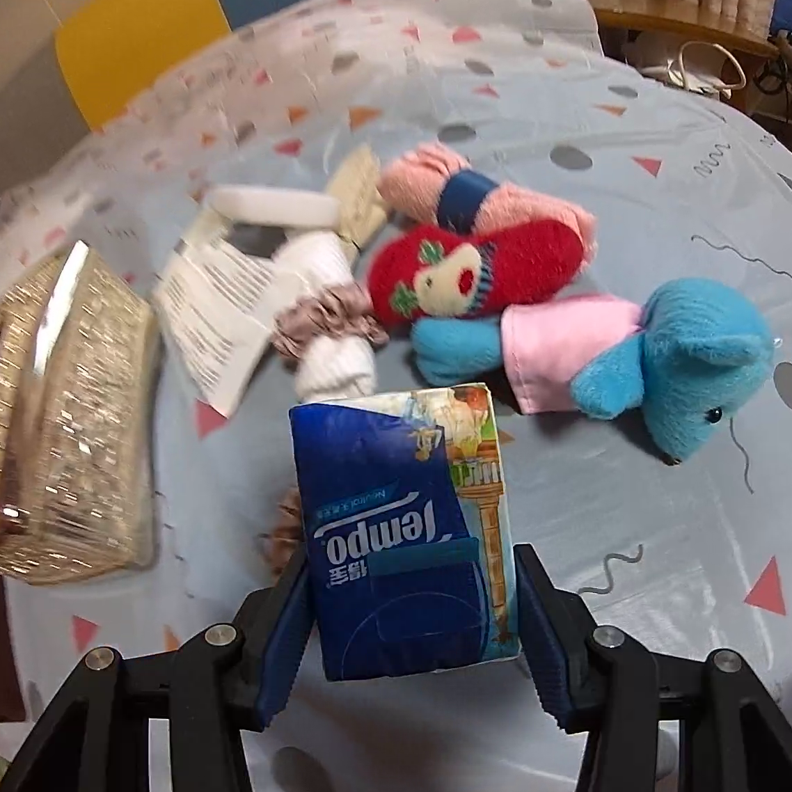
The width across the blue tissue pack works out to 1.9 inches.
Of the pink cloth at (552, 339) and the brown scrunchie at (339, 311), the one in front from the camera's view is the pink cloth.
The Euclidean distance from the blue tissue pack at (401, 474) to the red plush doll at (431, 271) measures 4.2 inches.
From the camera's viewpoint, the farther of the red plush doll and the blue tissue pack is the red plush doll.
